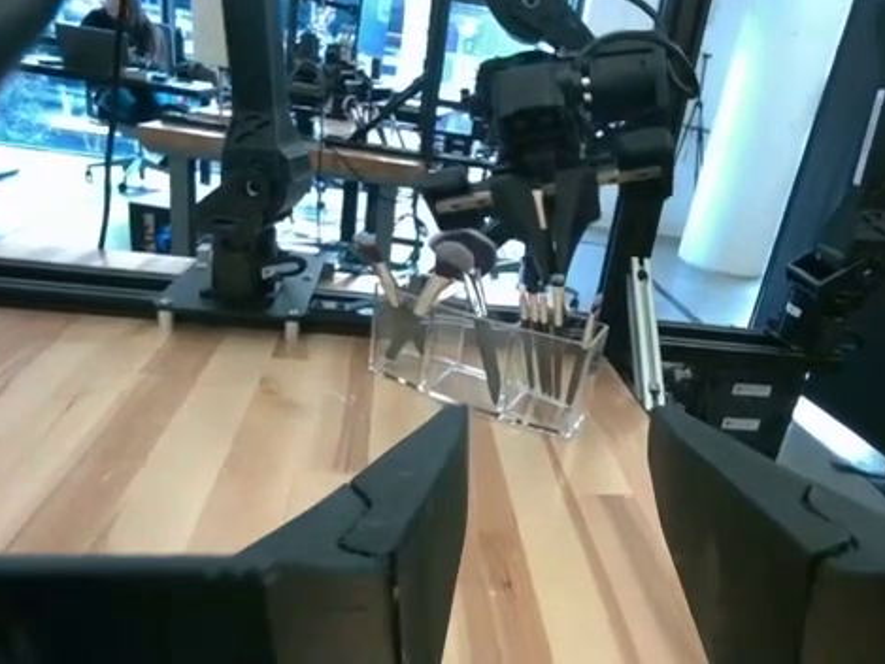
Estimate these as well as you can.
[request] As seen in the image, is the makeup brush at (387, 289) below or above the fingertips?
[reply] above
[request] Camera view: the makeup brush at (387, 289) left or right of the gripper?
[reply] left
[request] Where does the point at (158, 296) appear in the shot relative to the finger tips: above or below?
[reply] above
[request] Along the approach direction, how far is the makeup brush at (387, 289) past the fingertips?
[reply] around 38.5 cm
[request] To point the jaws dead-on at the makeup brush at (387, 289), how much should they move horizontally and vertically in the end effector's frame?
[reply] left: 11.0 cm and down: 8.4 cm
